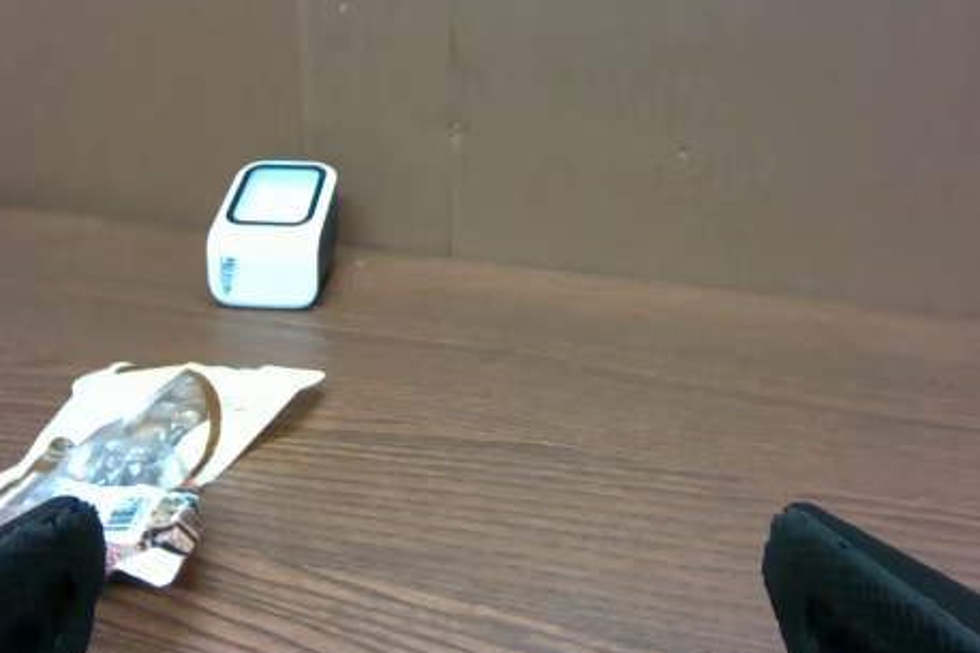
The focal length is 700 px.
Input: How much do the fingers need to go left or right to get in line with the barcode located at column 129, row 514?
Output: 0.137 metres left.
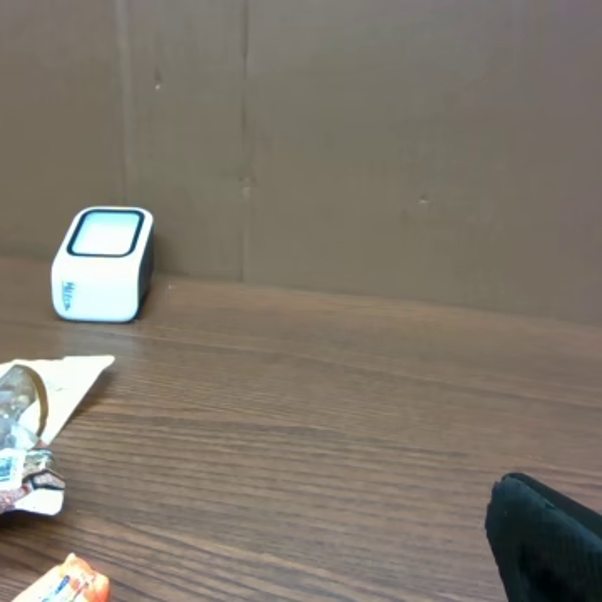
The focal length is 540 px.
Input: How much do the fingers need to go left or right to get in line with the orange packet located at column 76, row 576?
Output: 0.069 metres left.
